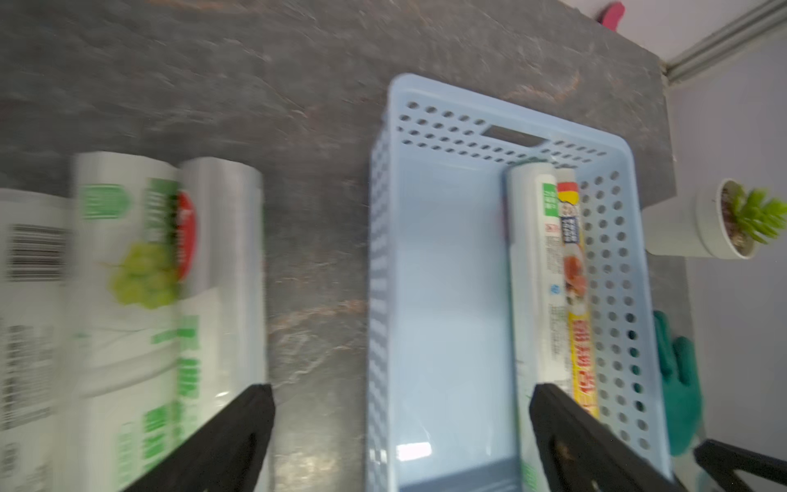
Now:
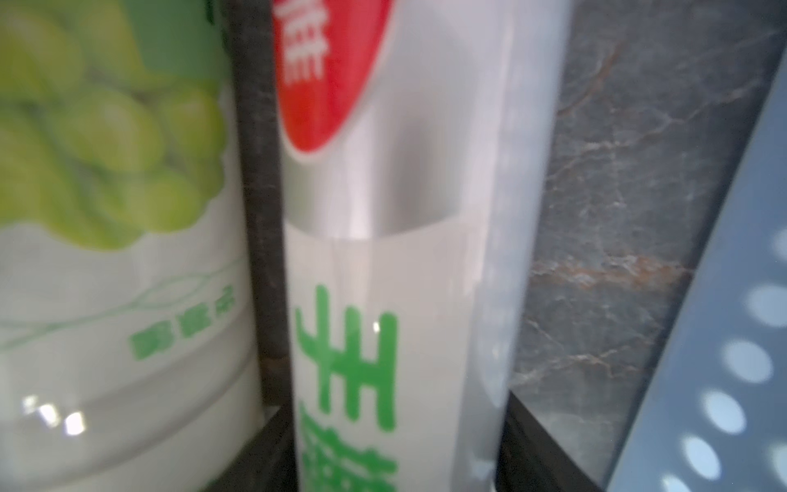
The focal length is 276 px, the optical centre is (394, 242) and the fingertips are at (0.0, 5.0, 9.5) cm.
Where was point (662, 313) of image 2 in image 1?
[365, 321]
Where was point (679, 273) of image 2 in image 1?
[366, 304]
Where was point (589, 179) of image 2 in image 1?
[322, 275]
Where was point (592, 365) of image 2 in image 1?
[344, 350]
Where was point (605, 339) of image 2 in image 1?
[346, 337]
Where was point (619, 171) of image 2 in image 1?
[332, 271]
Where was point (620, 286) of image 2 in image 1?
[346, 313]
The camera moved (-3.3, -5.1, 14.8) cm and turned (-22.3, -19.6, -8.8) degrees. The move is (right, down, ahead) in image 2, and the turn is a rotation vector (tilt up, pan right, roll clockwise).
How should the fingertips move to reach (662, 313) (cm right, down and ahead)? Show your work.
In image 1: (365, 321)
Lens distortion: small
Without the rotation = (365, 321) rotated by (22.3, 19.6, 8.8) degrees = (458, 213)
Disparity in x = 458 - 662 = -204 px
Pixels from centre = 458 - 394 = 64 px
Depth = (focal length × move right - pixels from centre × move ahead) / disparity = (276 × (-3.3) - 64 × 14.8) / (-204) = (-910.8 - 947.2) / (-204) = -1858 / (-204) = 9.1 cm
Right of the camera ≈ 8.9 cm
Down from the camera ≈ 2.2 cm
From the fingertips = (right, down, depth) - fingertips = (8.9, 2.2, 9.1) - (0.0, 5.0, 9.5) = (8.9, -2.8, -0.4) cm
Would the fingertips close on that exact spot? no
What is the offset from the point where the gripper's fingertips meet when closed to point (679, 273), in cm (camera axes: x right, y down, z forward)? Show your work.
In image 1: (366, 304)
Lens distortion: small
Without the rotation = (366, 304) rotated by (22.3, 19.6, 8.8) degrees = (462, 197)
Disparity in x = 462 - 679 = -217 px
Pixels from centre = 462 - 394 = 68 px
Depth = (focal length × move right - pixels from centre × move ahead) / disparity = (276 × (-3.3) - 68 × 14.8) / (-217) = (-910.8 - 1006.4) / (-217) = -1917.2 / (-217) = 8.8 cm
Right of the camera = (x - centre x) × depth / focal length = (679 - 394) × 8.8 / 276 = 9.1 cm
Down from the camera = (y - centre y) × depth / focal length = (273 - 242) × 8.8 / 276 = 1.0 cm
From the fingertips = (right, down, depth) - fingertips = (9.1, 1.0, 8.8) - (0.0, 5.0, 9.5) = (9.1, -4.0, -0.7) cm
Would the fingertips close on that exact spot? no
